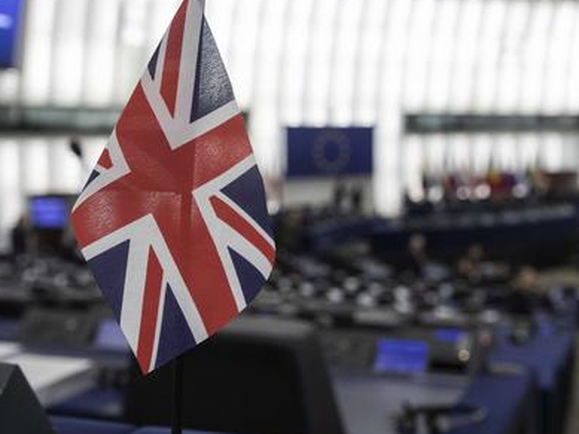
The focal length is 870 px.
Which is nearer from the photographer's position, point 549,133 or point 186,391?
point 186,391

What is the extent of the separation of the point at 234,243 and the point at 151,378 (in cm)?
96

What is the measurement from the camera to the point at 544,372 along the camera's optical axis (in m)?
4.24

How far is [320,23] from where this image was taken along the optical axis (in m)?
22.6

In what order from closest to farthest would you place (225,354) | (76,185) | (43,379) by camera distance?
1. (225,354)
2. (43,379)
3. (76,185)

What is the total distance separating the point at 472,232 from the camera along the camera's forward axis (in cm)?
1702

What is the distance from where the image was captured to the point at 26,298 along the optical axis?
558cm

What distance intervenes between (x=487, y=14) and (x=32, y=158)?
13803 millimetres

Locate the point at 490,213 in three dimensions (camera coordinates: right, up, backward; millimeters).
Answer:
(4182, 77, -17937)

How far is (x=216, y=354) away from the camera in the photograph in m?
2.09

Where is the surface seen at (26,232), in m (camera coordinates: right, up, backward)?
(-3.99, -0.23, -13.38)

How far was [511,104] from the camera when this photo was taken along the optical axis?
26.0m

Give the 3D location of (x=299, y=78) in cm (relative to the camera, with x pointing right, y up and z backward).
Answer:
(27, 365, -2273)

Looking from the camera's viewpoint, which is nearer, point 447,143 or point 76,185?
point 76,185

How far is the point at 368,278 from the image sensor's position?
10434 millimetres

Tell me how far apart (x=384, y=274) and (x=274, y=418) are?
9.78 meters

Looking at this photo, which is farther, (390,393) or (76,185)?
(76,185)

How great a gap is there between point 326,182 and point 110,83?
5303 millimetres

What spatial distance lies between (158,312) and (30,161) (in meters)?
16.7

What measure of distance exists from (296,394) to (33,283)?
5.25m

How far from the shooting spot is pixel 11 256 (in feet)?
41.0

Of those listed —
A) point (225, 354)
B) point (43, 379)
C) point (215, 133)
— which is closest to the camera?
point (215, 133)

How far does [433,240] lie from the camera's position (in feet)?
54.8
